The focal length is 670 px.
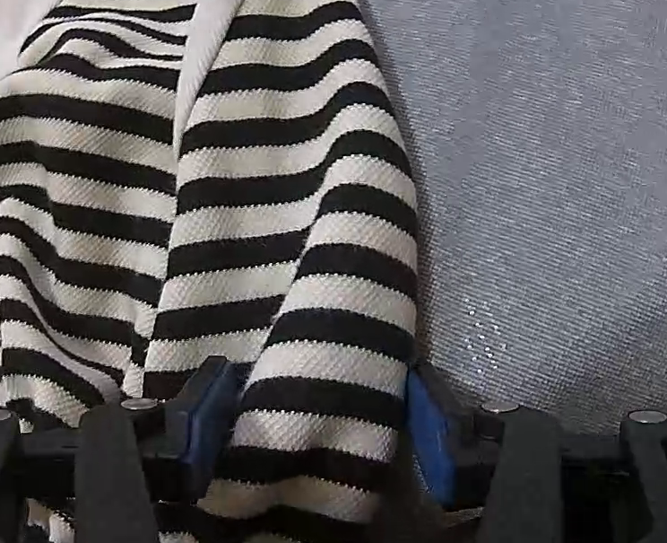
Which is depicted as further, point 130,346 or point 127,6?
point 127,6

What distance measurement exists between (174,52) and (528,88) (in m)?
0.10

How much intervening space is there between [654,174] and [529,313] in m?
0.05

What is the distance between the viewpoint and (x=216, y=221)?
0.15 meters

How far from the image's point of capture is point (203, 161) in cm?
15.7

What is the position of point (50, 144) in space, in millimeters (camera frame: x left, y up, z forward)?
(76, 33, 168)

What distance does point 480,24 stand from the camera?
0.19 meters

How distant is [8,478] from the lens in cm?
7.6

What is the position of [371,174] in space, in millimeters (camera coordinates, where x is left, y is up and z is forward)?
(-8, 21, 148)

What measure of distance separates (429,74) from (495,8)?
0.103 ft

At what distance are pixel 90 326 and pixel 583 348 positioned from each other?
0.12m

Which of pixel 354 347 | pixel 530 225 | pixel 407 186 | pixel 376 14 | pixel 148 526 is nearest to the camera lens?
pixel 148 526

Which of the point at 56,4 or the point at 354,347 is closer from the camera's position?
the point at 354,347

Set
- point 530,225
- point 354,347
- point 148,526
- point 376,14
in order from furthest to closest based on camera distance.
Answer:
point 376,14, point 530,225, point 354,347, point 148,526

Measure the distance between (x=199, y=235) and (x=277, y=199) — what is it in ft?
0.07

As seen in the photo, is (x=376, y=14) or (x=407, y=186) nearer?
(x=407, y=186)

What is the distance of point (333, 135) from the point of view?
155 millimetres

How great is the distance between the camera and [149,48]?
0.18 m

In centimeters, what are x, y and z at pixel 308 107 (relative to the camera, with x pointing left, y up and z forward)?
(0.6, 4.0, 16.0)

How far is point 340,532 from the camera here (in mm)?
129

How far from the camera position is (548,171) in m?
0.18

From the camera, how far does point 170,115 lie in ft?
0.55

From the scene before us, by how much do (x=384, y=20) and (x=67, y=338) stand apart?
135 mm
